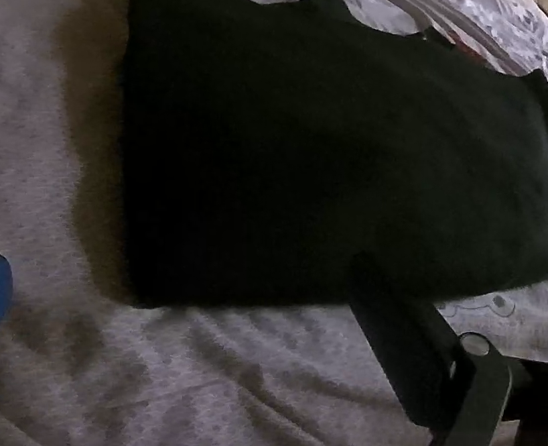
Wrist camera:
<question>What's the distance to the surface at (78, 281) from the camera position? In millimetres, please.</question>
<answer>The surface at (78, 281) sits about 142 millimetres away.</answer>
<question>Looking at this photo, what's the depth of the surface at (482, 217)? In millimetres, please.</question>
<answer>226 millimetres.</answer>
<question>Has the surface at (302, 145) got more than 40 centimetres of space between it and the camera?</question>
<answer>no</answer>
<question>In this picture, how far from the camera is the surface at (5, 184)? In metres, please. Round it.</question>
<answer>Around 0.15 metres.</answer>
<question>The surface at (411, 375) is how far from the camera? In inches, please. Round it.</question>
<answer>Looks like 3 inches.</answer>
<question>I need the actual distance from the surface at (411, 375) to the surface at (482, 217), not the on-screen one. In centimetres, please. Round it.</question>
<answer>Best guess: 18 centimetres.</answer>
